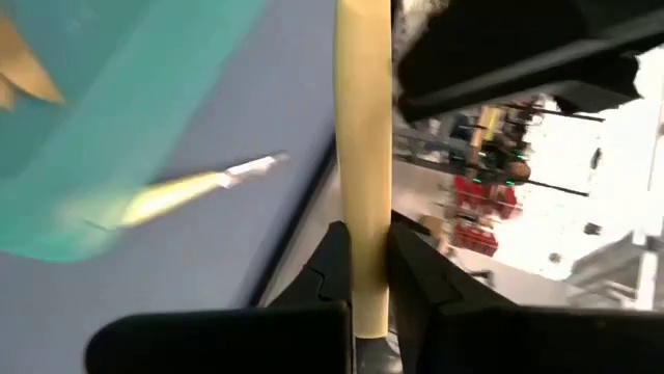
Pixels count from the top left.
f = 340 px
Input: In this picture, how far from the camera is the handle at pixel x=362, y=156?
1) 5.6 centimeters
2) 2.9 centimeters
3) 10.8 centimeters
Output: 3)
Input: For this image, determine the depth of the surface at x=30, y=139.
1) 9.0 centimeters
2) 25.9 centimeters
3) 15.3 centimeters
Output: 3)
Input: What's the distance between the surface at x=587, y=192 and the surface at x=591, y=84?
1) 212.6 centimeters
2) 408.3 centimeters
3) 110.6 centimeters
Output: 2)
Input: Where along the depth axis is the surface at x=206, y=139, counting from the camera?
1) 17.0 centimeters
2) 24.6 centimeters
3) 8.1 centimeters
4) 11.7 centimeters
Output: 2)
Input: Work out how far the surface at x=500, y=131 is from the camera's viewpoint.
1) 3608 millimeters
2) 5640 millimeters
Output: 1)
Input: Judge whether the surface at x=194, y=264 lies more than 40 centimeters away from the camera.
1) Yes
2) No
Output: 2)
